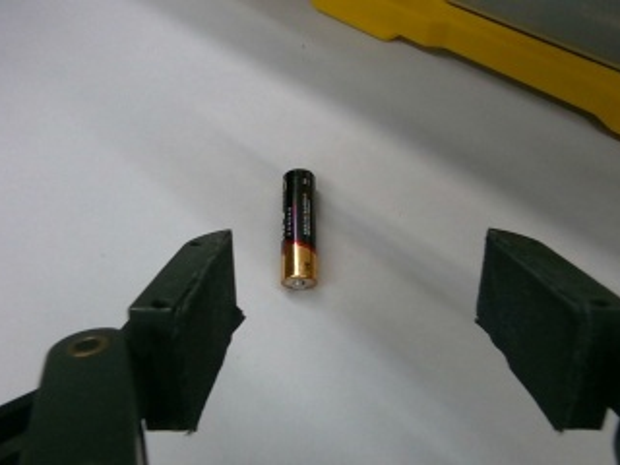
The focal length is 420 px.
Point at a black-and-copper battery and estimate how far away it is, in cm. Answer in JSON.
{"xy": [299, 256], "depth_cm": 15.9}
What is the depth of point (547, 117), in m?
0.193
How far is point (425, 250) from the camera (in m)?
0.168
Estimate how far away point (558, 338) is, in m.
0.072
